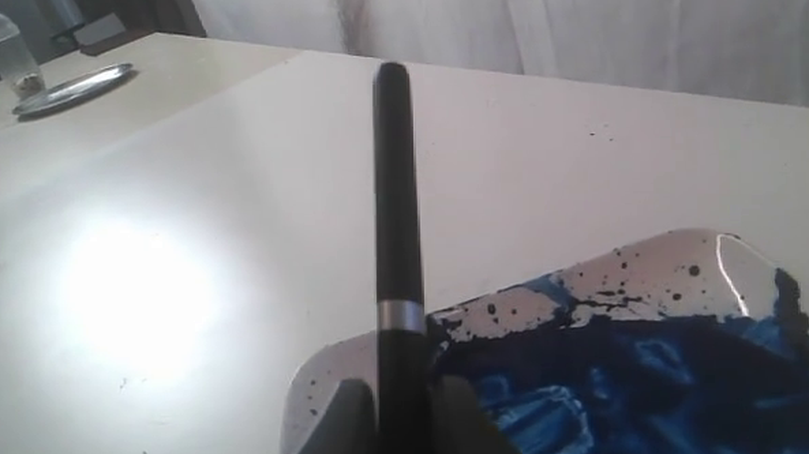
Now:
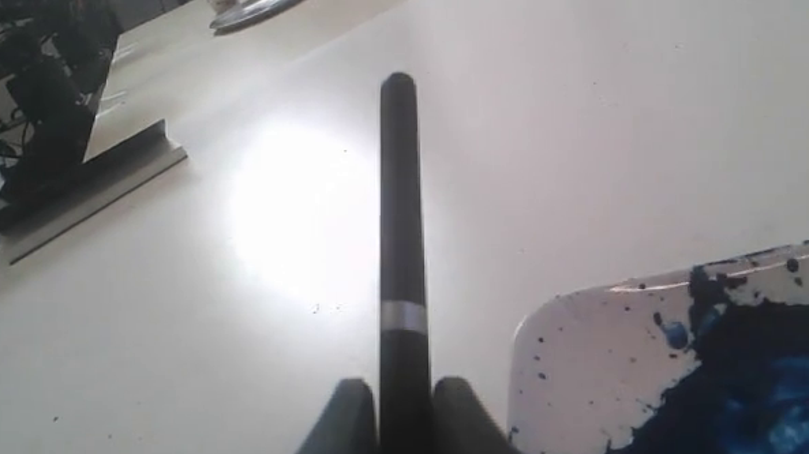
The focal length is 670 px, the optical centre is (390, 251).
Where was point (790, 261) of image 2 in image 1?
[489, 305]
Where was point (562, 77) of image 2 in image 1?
[347, 166]
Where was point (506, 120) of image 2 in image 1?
[301, 204]
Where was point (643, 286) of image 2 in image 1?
hidden
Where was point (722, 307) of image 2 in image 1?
[445, 344]
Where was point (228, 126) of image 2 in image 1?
[33, 214]
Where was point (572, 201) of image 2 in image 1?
[349, 270]
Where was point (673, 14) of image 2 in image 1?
[433, 115]
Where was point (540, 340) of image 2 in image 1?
[313, 382]
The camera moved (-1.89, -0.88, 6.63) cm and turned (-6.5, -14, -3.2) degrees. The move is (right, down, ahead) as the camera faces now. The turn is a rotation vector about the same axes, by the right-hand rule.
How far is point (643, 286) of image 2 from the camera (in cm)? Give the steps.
Same point in image 1: hidden, so can't triangulate
Estimated depth ≈ 27.0 cm
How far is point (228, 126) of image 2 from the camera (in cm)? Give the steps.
Same point in image 1: (33, 214)
Lens distortion: small
Without the rotation = (33, 214) rotated by (6.5, 14, 3.2) degrees = (223, 129)
Parallax in x = 223 - 228 = -5 px, too small to triangulate
Estimated depth ≈ 82.0 cm
